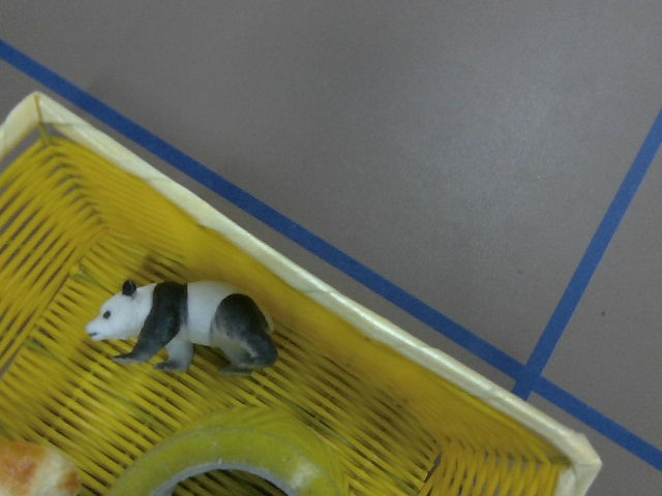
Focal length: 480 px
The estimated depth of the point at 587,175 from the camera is thirty centimetres.
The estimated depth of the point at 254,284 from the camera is twenty-three centimetres.
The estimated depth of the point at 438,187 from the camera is twenty-nine centimetres.
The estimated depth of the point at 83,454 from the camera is twenty-four centimetres.
